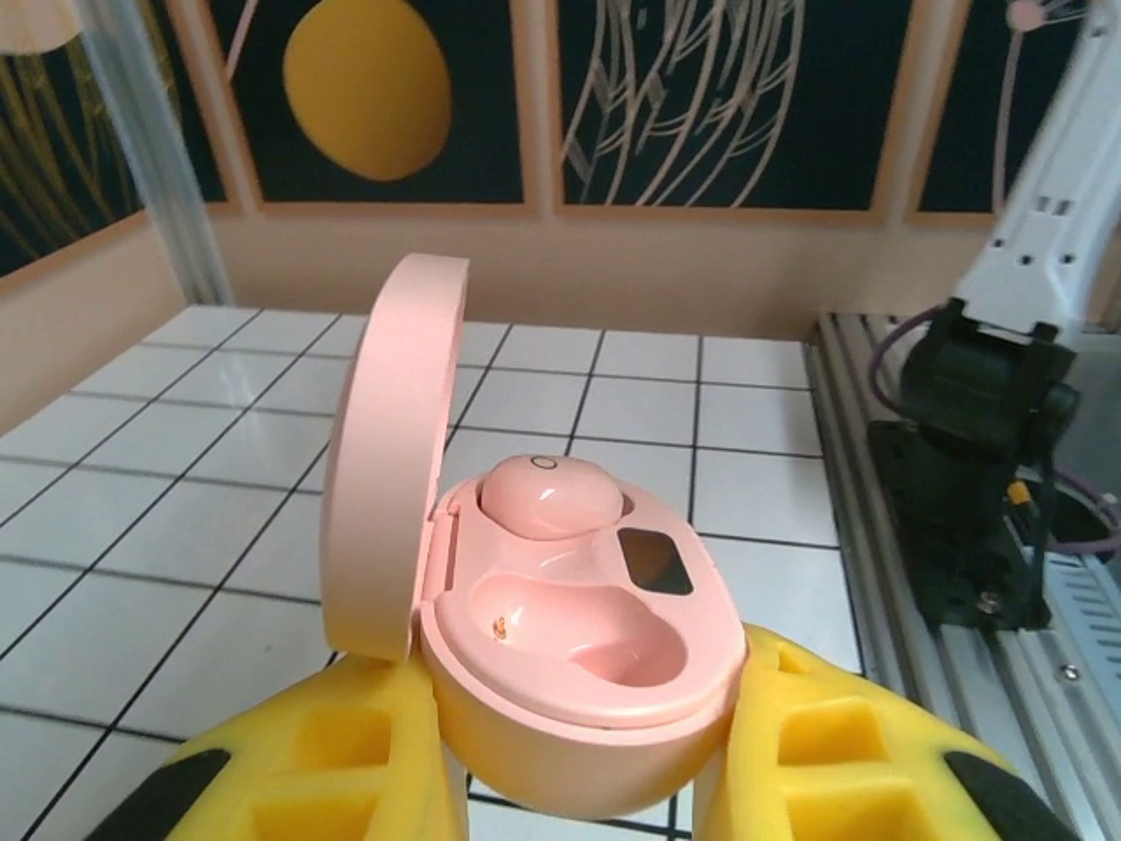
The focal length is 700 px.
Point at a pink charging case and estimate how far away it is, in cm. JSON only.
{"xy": [566, 608], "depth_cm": 8.6}
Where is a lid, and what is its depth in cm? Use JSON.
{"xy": [391, 424], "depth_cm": 6.7}
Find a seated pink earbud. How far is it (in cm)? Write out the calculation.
Position in the image: (543, 498)
Edge pixels: (480, 497), (622, 497)
Size in pixels = 622 - 480 = 142 px
Physical size ~ 2.1 cm
Depth = focal length * physical size / size in pixels = 700 * 2.1 / 142 = 10.4 cm
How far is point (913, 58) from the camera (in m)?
0.60
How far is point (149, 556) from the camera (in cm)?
47.7
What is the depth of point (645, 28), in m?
0.63
